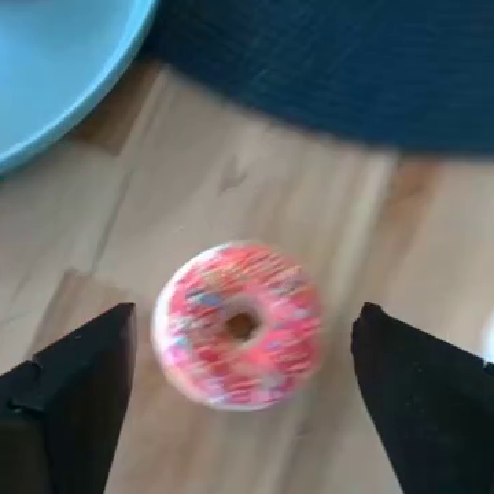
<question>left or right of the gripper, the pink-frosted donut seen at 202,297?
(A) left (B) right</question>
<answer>A</answer>
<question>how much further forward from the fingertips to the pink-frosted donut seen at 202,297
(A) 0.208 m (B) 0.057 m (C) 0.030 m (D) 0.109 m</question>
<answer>C</answer>
